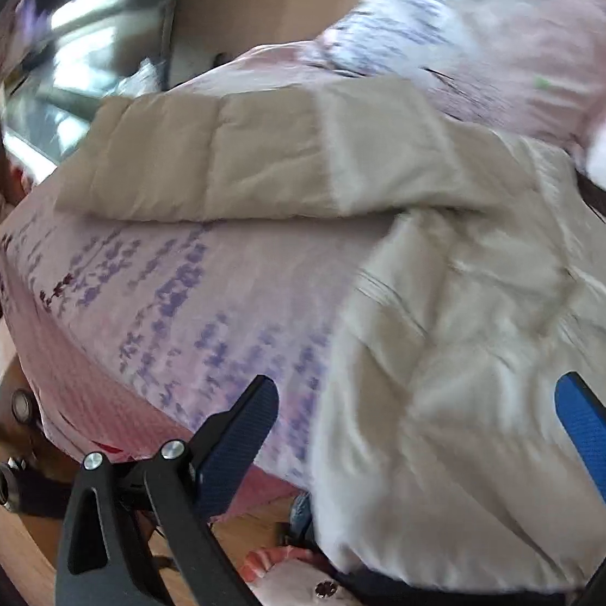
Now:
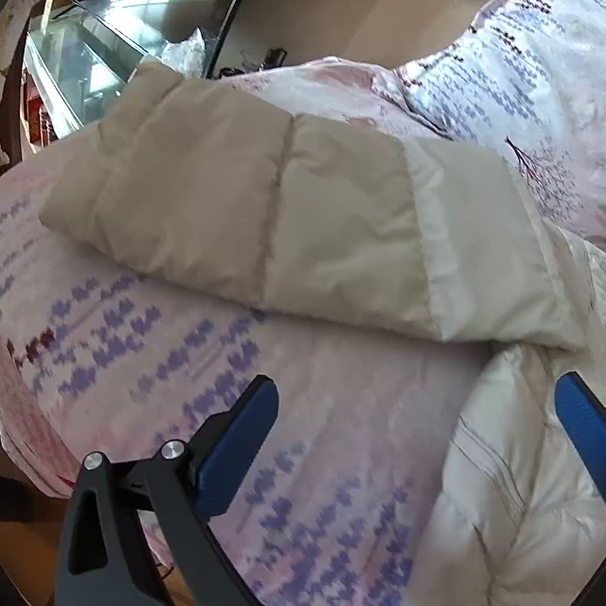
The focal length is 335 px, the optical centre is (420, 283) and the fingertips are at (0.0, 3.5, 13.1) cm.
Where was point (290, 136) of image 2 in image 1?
[218, 111]
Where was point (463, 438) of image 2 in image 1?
[358, 278]
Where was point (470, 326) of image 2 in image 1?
[363, 197]
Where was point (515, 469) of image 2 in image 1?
[407, 297]
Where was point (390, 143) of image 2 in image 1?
[300, 94]
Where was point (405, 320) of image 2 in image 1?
[307, 203]
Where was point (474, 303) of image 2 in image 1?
[367, 181]
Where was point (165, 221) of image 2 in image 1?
[137, 185]
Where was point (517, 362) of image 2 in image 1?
[412, 219]
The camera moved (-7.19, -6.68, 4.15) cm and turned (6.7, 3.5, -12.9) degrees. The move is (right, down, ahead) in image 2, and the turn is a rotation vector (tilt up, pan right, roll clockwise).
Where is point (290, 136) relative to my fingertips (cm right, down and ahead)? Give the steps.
In image 1: (218, 111)
Lens distortion: too large to triangulate
Depth ≈ 20.3 cm
Right of the camera ≈ -8.9 cm
Down from the camera ≈ -10.2 cm
From the fingertips = (right, down, depth) − fingertips = (-8.9, -10.2, 20.3) − (0.0, 3.5, 13.1) = (-8.9, -13.7, 7.2) cm
Would closing now pinch that exact spot? no
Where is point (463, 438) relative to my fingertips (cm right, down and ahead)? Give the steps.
In image 1: (358, 278)
Lens distortion: too large to triangulate
Depth ≈ 15.6 cm
Right of the camera ≈ 2.2 cm
Down from the camera ≈ 7.9 cm
From the fingertips = (right, down, depth) − fingertips = (2.2, 7.9, 15.6) − (0.0, 3.5, 13.1) = (2.2, 4.4, 2.5) cm
Would closing now pinch that exact spot? no
